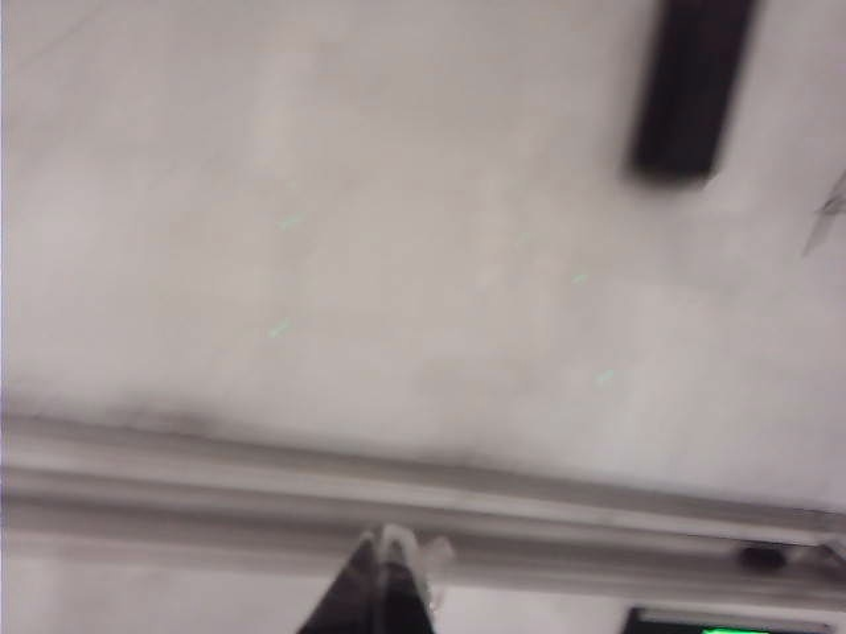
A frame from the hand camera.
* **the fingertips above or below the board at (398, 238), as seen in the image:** below
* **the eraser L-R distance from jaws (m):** right 0.166
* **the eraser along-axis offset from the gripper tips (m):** 0.335
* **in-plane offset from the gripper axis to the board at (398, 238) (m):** left 0.016, down 0.058
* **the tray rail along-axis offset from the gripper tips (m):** 0.261
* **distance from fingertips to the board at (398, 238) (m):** 0.292
